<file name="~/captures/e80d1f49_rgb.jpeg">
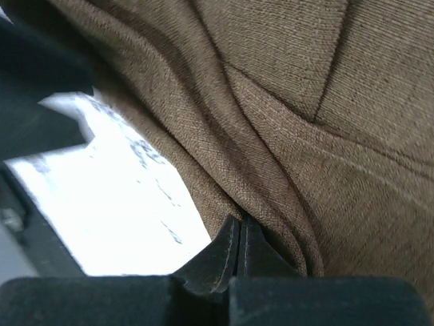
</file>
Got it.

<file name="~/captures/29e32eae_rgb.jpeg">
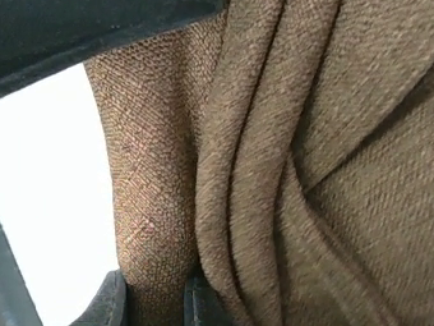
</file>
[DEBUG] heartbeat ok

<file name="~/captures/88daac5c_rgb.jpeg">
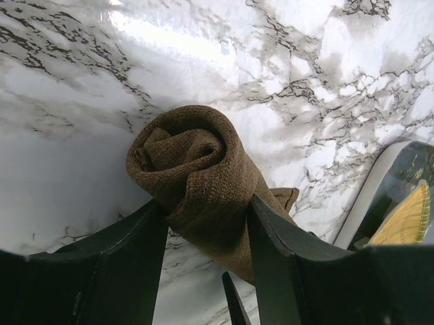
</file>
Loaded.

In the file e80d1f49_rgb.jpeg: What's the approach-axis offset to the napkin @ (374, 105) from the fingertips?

6 mm

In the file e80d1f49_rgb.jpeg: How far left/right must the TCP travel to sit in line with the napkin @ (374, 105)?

right by 46 mm

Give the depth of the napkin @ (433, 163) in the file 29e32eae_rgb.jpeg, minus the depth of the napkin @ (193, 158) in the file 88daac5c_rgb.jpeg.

-33 mm

